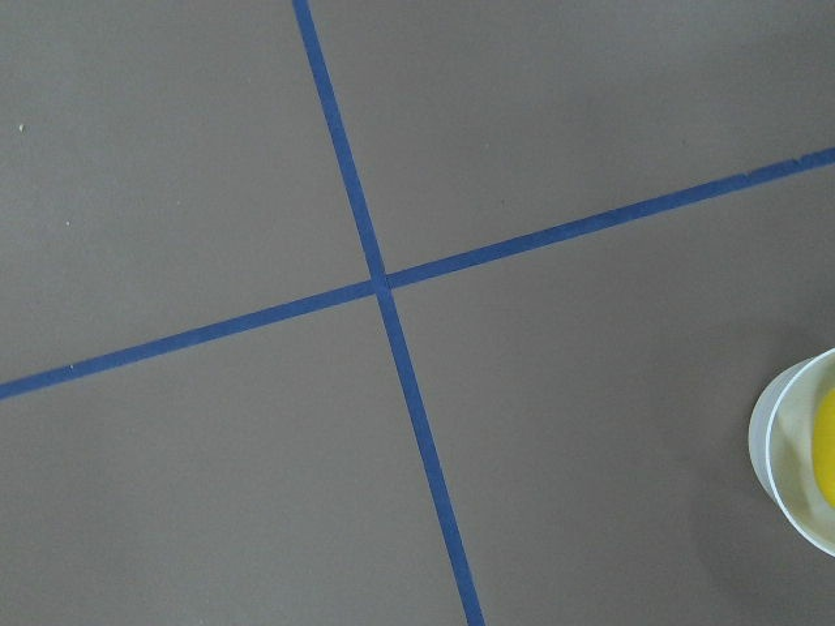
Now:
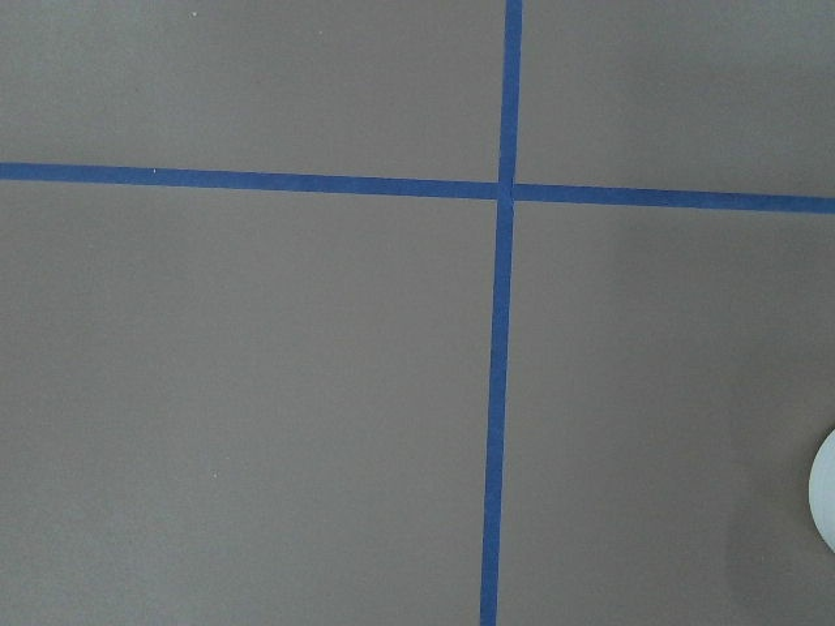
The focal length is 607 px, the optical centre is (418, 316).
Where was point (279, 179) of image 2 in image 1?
[181, 339]
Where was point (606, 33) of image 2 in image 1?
[422, 119]
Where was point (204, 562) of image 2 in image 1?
out of view
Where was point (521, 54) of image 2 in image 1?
[355, 162]
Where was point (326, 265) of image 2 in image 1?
[244, 401]
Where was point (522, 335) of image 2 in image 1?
[437, 407]
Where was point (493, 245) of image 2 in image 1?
[385, 335]
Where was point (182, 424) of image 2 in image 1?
[160, 587]
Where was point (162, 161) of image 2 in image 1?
[77, 357]
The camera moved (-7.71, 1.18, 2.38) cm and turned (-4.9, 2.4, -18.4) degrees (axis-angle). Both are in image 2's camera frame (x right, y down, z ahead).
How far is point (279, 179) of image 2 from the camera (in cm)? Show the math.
Match in image 1: (181, 339)
Lens distortion: small
Corrected for the turn = (181, 339) rotated by (4.9, -2.4, 18.4) degrees = (163, 206)
Parallax in x = 163 - 279 = -116 px
Pixels from centre = 163 - 418 = -255 px
Depth = (focal length * move right - pixels from centre * move ahead) / parallax = (607 * (-7.71) - (-255) * 2.38) / (-116) = (-4679.97 - (-606.9)) / (-116) = -4073.07 / (-116) = 35.1 cm
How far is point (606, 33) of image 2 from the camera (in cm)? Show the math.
Match in image 1: (422, 119)
Lens distortion: small
Corrected for the turn = (422, 119) rotated by (4.9, -2.4, 18.4) degrees = (469, 69)
Parallax in x = 469 - 606 = -137 px
Pixels from centre = 469 - 418 = 51 px
Depth = (focal length * move right - pixels from centre * move ahead) / parallax = (607 * (-7.71) - 51 * 2.38) / (-137) = (-4679.97 - 121.38) / (-137) = -4801.35 / (-137) = 35.0 cm
